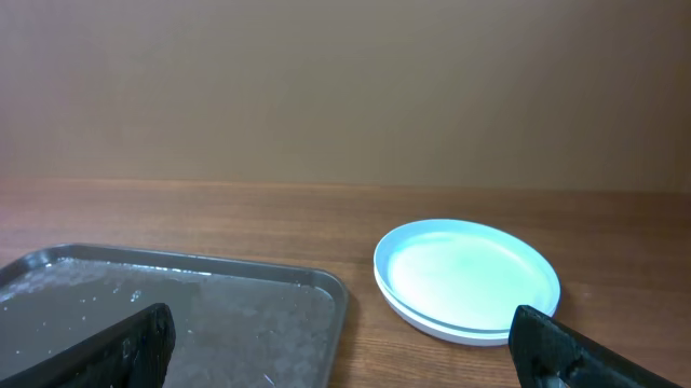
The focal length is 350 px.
fingertip-to-grey tray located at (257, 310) lateral offset ... 8.7 centimeters to the left
tool tip to the grey tray along axis ... 19.9 centimeters
